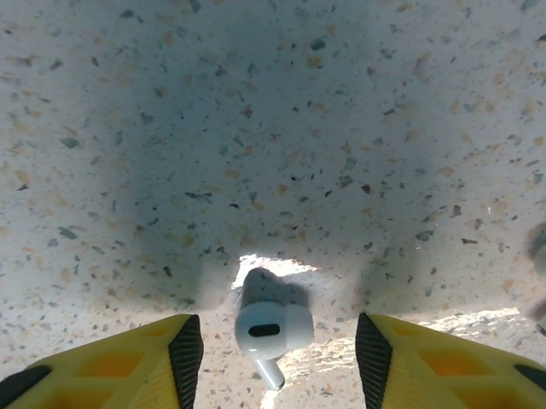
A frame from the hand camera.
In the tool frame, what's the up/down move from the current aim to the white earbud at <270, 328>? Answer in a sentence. Viewed through the wrist-mounted camera, the white earbud at <270, 328> is displaced vertically from the gripper's boresight by 0.5 cm up.
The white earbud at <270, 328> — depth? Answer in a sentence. From the viewpoint of this photo, the white earbud at <270, 328> is 8.7 cm away.
